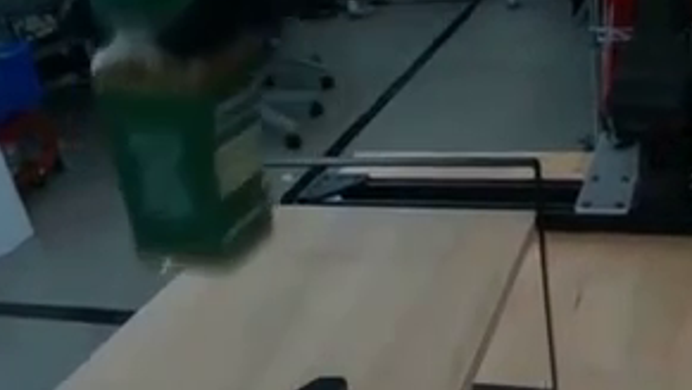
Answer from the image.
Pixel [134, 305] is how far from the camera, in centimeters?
The depth is 239.6 cm.
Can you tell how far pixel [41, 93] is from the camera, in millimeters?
About 3370 mm.
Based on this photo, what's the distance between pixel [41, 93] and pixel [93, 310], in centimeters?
Close to 128.3 cm.
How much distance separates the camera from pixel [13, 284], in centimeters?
That's 267.7 cm.
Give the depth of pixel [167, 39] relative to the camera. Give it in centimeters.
That's 27.1 cm.
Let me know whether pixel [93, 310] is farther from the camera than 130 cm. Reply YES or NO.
YES
